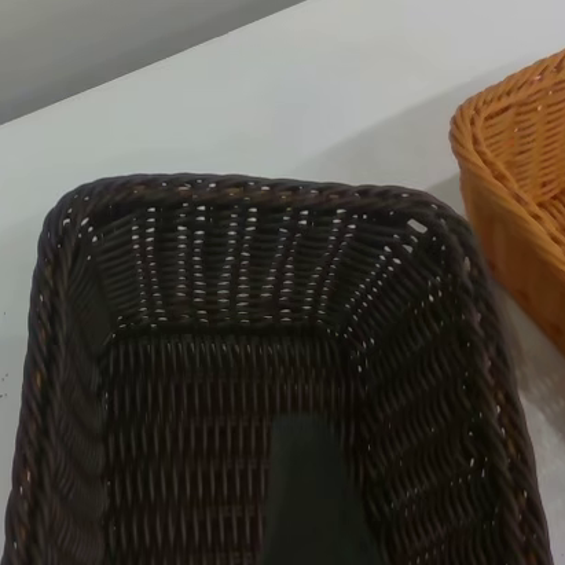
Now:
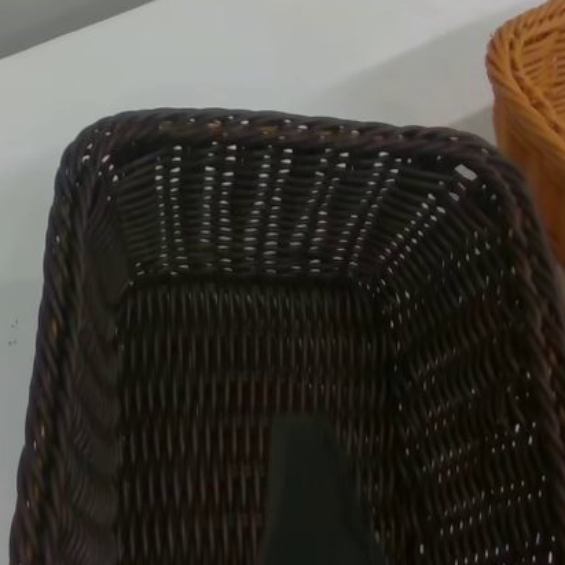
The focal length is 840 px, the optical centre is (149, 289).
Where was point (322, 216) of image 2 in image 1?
[289, 269]
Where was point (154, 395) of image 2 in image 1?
[136, 441]
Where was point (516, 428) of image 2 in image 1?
[471, 462]
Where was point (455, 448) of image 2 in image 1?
[419, 485]
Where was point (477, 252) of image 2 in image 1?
[431, 299]
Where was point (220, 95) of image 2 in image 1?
[195, 157]
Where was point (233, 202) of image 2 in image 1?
[205, 258]
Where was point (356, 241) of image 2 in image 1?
[322, 291]
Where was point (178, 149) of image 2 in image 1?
[151, 210]
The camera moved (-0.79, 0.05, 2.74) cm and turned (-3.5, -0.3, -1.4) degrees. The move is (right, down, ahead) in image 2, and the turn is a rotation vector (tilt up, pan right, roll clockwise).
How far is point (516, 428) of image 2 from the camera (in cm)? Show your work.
Same point in image 1: (471, 462)
Lens distortion: small
Without the rotation = (471, 462) rotated by (3.5, 0.3, 1.4) degrees = (469, 417)
Disparity in x = 469 − 516 = -47 px
Pixels from centre = 469 − 149 = 320 px
Depth = (focal length × move right − pixels from centre × move ahead) ÷ disparity = (840 × (-0.79) − 320 × 2.74) ÷ (-47) = (-663.6 − 876.8) ÷ (-47) = -1540.4 ÷ (-47) = 32.8 cm
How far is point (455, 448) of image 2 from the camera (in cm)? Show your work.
Same point in image 1: (419, 485)
Lens distortion: small
Without the rotation = (419, 485) rotated by (3.5, 0.3, 1.4) degrees = (416, 438)
Disparity in x = 416 − 455 = -39 px
Pixels from centre = 416 − 149 = 267 px
Depth = (focal length × move right − pixels from centre × move ahead) ÷ disparity = (840 × (-0.79) − 267 × 2.74) ÷ (-39) = (-663.6 − 731.58) ÷ (-39) = -1395.18 ÷ (-39) = 35.8 cm
